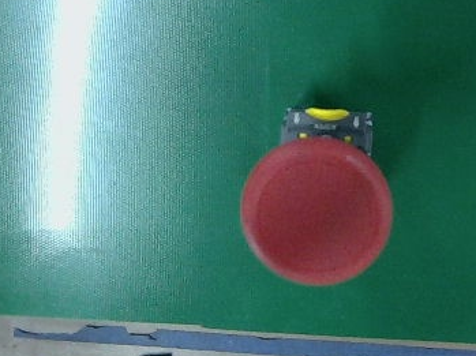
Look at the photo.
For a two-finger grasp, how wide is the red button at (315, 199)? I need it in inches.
~1.7 inches.
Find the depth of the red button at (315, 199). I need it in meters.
~0.178 meters.
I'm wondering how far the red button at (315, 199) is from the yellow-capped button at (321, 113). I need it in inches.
~1.9 inches.
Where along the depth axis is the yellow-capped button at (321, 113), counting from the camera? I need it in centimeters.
~22.0 centimeters.
